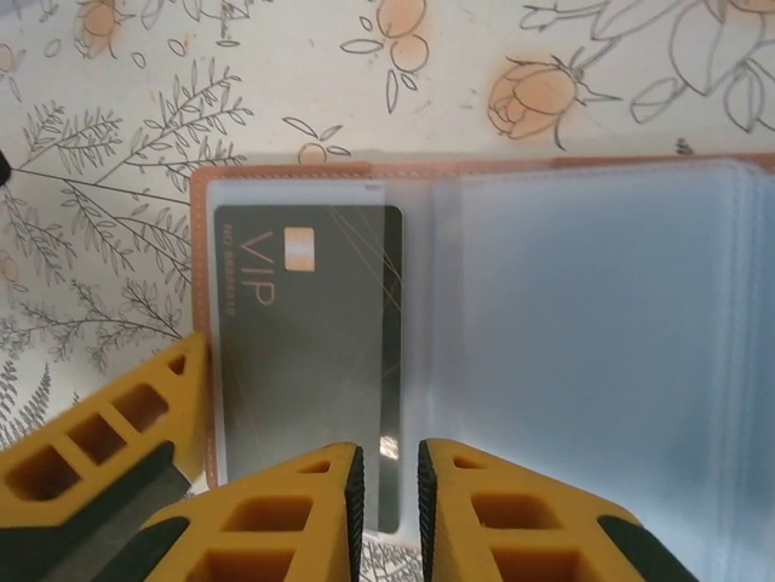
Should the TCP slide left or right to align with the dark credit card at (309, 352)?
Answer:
left
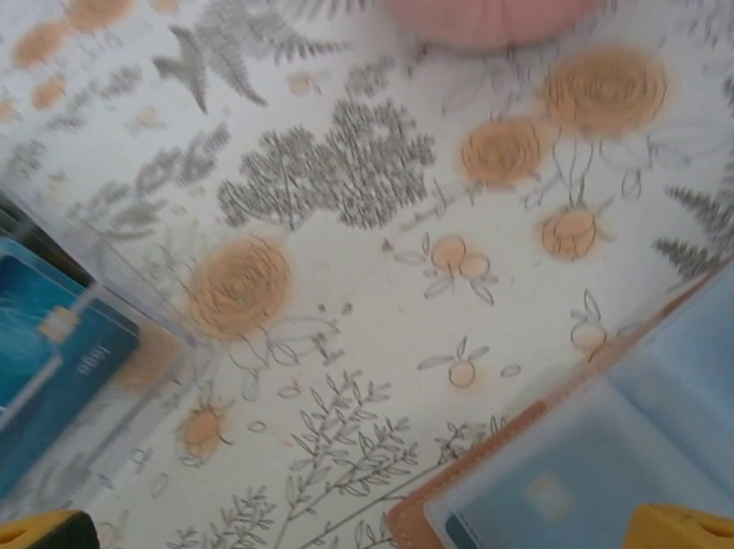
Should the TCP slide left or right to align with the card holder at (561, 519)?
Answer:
right
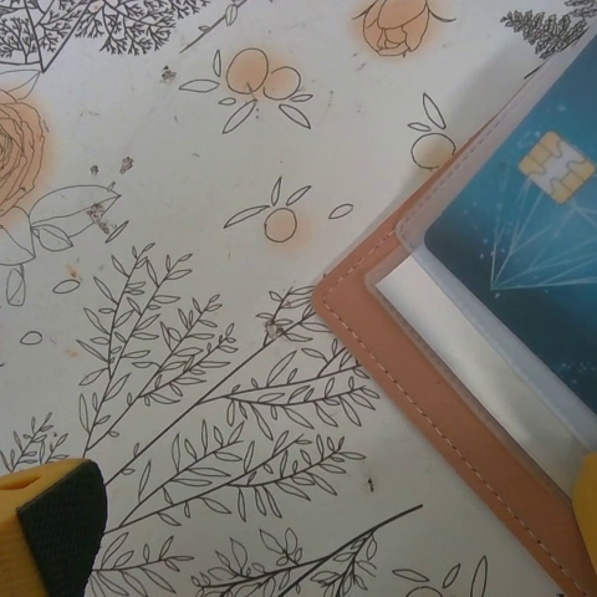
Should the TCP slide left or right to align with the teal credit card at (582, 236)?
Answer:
right
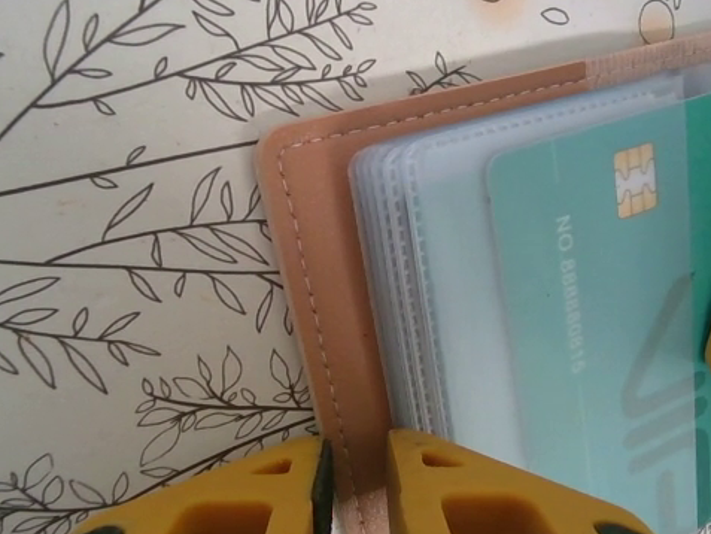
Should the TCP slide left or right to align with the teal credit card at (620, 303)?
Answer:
right
